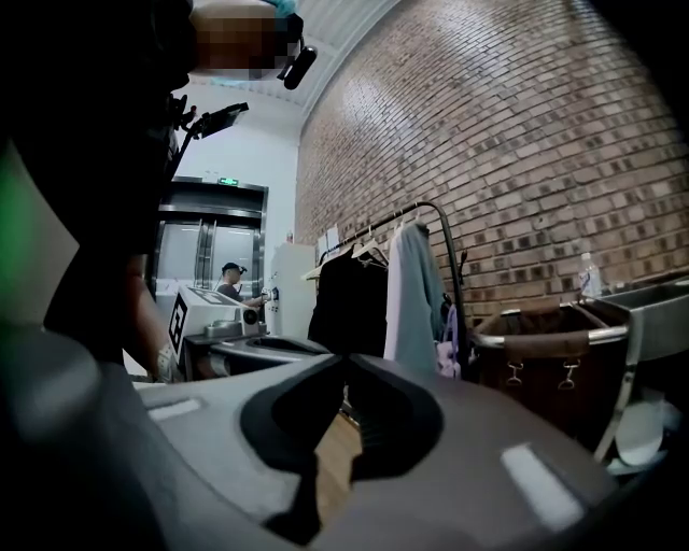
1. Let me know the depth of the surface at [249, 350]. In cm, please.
That's 11.6 centimetres.
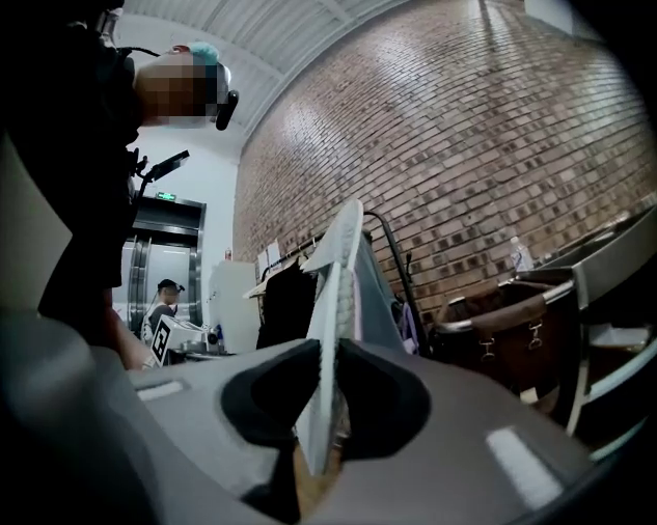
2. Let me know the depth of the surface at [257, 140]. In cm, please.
That's 247.4 centimetres.
